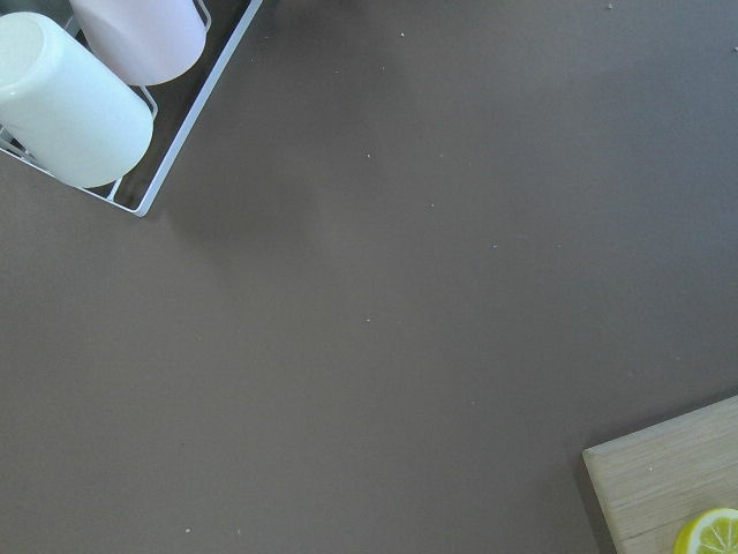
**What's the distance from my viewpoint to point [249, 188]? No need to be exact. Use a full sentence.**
Point [249, 188] lies at roughly 432 millimeters from the camera.

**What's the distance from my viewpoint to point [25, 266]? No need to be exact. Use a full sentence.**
Point [25, 266] lies at roughly 421 millimeters from the camera.

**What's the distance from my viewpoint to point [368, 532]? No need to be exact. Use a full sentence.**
Point [368, 532] lies at roughly 393 millimeters from the camera.

